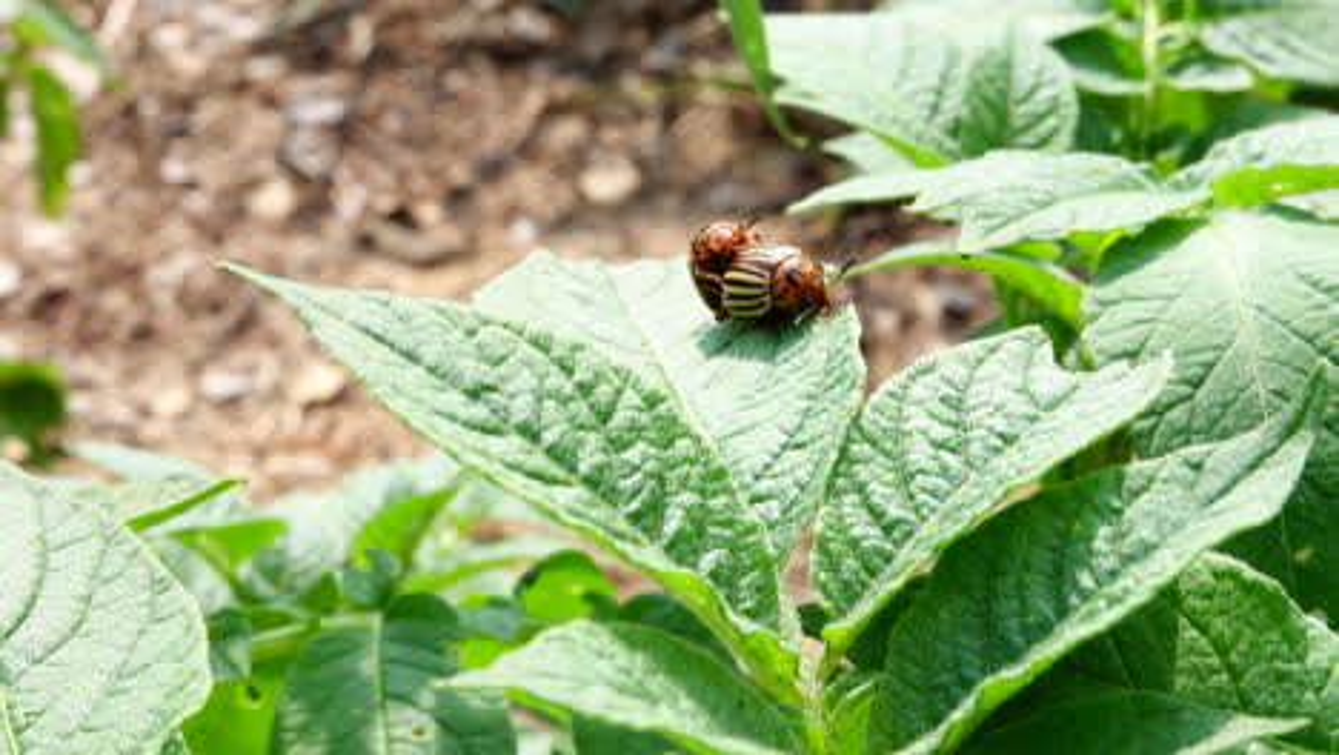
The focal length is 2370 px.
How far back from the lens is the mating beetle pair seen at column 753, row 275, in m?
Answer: I'd say 0.193 m.
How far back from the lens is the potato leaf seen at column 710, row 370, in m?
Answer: I'd say 0.184 m.
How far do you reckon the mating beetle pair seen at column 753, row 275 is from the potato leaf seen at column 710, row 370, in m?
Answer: Straight line: 0.012 m.
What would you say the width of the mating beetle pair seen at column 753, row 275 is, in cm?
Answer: Maybe 0.8 cm.
